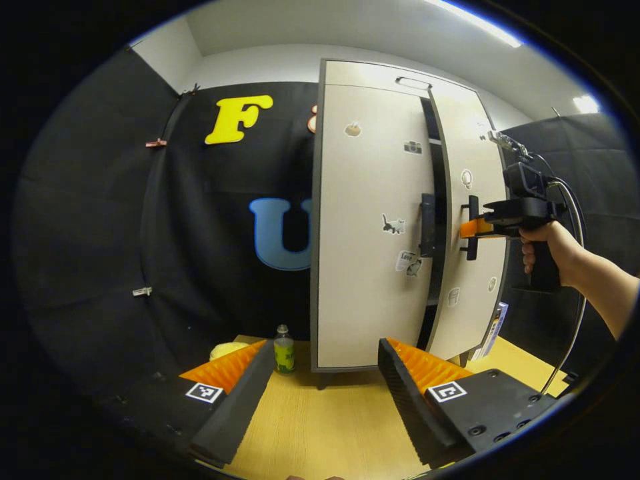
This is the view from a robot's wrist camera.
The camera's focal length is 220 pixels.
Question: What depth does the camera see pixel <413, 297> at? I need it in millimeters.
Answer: roughly 440 mm

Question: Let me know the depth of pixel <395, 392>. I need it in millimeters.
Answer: roughly 88 mm

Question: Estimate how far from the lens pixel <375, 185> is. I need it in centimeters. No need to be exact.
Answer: roughly 42 cm

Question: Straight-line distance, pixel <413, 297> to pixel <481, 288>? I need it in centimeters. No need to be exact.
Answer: roughly 20 cm

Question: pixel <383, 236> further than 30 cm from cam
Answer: yes

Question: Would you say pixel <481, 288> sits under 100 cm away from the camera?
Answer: yes

